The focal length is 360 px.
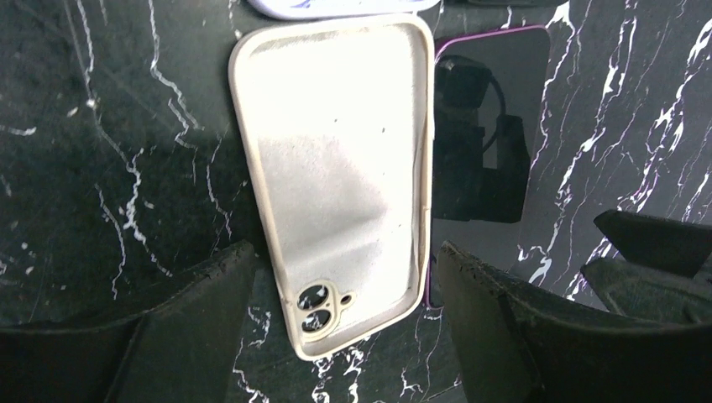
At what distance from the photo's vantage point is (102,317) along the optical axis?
7.1cm

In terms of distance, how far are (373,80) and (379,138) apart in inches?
0.95

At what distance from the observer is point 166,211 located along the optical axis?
0.420 feet

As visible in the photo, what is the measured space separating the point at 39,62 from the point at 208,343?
8.9 centimetres

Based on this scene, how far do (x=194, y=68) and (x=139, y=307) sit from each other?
0.073m

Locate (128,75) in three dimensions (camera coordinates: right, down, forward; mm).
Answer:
(-65, -38, 105)

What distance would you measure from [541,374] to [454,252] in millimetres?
60

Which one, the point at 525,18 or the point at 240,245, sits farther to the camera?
the point at 525,18

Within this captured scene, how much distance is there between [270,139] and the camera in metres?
0.131

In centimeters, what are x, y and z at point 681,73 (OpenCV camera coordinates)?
(22.6, -8.9, 24.4)

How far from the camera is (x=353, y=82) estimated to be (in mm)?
138

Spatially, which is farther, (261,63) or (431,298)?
(431,298)

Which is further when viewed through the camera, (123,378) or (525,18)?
(525,18)

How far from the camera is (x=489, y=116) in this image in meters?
0.179

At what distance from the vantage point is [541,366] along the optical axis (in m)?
0.069

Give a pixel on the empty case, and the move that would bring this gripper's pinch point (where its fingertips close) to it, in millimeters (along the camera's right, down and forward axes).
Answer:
(336, 185), offset (-3, -26, 4)

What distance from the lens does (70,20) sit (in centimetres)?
9.5

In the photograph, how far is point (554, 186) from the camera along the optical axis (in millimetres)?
234
